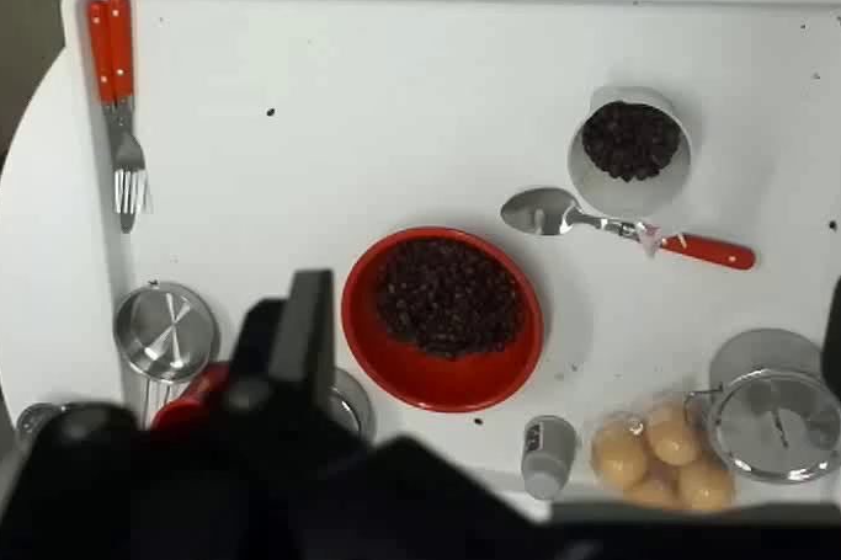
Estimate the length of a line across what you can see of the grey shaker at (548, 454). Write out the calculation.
Actual span ≈ 7.2 cm
Edges: (542, 500), (554, 416)
Span in the image = √((554 - 542)² + (500 - 416)²) = 85 px
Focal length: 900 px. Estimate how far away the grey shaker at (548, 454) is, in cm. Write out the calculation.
Distance from the camera = focal length · actual span / span in the image = 900 · 7.2 / 85 = 76.2 cm
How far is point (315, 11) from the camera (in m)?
0.73
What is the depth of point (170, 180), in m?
0.82
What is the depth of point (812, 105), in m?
0.65
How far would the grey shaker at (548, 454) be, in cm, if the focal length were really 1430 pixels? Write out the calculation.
Distance from the camera = focal length · actual span / span in the image = 1430 · 7.2 / 85 = 121.1 cm
